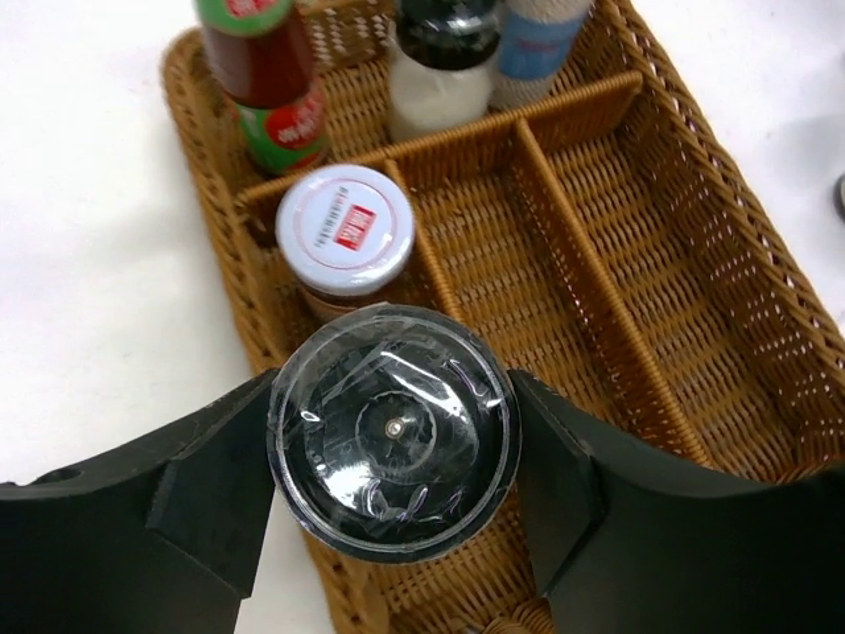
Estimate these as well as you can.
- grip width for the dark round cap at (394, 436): 60 mm
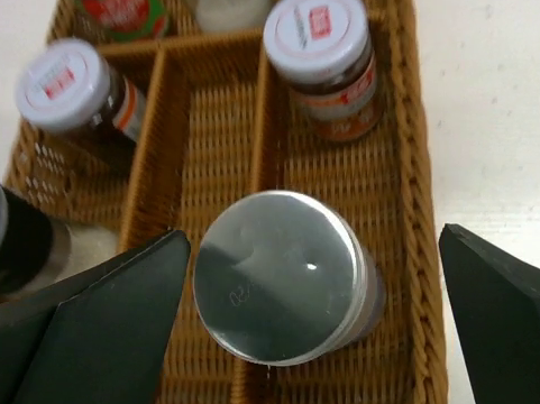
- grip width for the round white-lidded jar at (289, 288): 56 mm
